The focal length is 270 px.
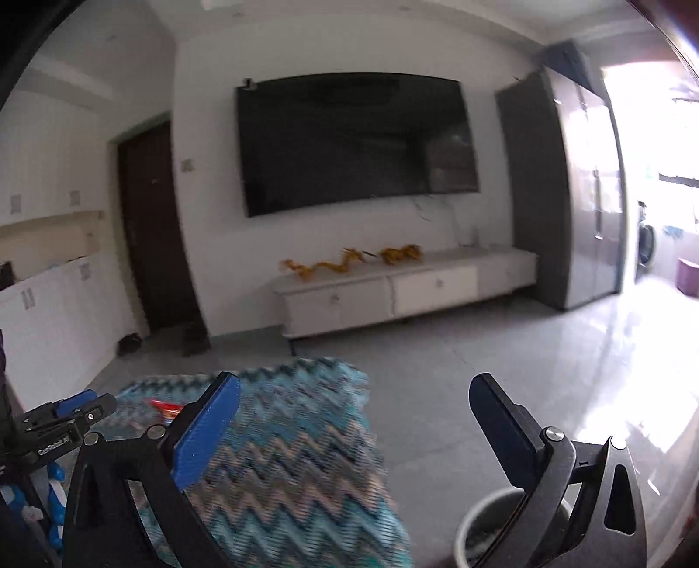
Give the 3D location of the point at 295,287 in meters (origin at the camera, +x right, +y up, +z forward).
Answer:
(-0.318, 0.053, 1.430)

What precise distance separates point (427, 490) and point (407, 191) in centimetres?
158.9

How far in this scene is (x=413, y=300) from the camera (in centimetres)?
156.7

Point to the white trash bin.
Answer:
(485, 524)

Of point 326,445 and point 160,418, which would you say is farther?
point 160,418

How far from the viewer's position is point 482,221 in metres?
1.82

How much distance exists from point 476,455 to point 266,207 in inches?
62.44

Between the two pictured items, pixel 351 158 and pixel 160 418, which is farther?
pixel 351 158

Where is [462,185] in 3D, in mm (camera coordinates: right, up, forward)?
(747, 777, 1646)

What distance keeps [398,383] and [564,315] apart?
1.32 metres

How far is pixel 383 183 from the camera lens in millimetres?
1563

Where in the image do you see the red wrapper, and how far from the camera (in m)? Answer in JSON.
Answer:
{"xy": [168, 406], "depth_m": 0.375}

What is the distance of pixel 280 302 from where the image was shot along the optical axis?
4.722ft

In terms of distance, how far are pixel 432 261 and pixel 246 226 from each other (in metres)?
1.16

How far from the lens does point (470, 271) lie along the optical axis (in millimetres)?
1581

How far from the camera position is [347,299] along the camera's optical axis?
148.3 centimetres

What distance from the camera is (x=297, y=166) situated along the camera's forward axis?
142.8 centimetres

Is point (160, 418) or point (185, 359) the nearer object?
point (160, 418)

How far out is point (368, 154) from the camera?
4.876ft
